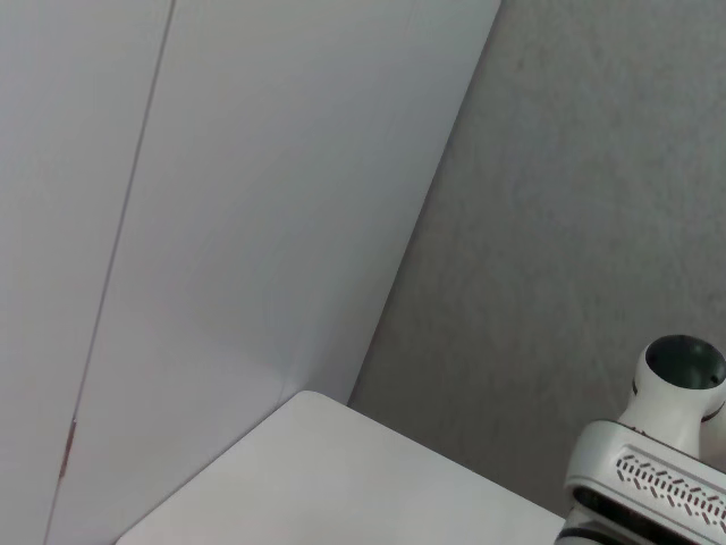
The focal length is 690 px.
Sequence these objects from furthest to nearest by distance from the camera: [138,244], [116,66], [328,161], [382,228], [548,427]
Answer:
[548,427] → [382,228] → [328,161] → [138,244] → [116,66]

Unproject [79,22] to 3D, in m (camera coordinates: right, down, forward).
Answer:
(-0.125, -0.115, 0.316)

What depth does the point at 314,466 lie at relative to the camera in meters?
0.74

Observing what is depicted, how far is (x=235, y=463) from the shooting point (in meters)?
0.70

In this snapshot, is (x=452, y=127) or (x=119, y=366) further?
(x=452, y=127)

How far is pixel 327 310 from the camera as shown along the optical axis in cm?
85.9

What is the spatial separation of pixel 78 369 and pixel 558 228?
0.83 meters

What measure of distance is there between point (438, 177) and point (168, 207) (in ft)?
2.41

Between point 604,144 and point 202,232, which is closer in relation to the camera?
point 202,232

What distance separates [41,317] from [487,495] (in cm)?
58.3

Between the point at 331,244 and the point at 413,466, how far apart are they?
10.87 inches

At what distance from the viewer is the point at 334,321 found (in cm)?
90.9

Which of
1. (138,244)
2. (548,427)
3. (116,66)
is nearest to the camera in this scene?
(116,66)

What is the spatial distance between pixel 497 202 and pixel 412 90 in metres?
0.35

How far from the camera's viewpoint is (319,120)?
1.979 ft

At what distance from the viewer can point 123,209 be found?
40.0cm

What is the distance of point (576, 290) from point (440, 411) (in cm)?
32.2

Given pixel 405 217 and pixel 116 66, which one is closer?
pixel 116 66

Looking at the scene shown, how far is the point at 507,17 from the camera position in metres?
1.03

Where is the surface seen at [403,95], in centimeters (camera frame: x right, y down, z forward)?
(5.5, -20.5, 79.1)

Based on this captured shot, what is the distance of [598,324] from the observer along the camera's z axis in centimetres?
109.8

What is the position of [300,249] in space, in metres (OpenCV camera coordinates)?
(-0.055, -0.026, 0.684)

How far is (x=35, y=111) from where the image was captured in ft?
1.03
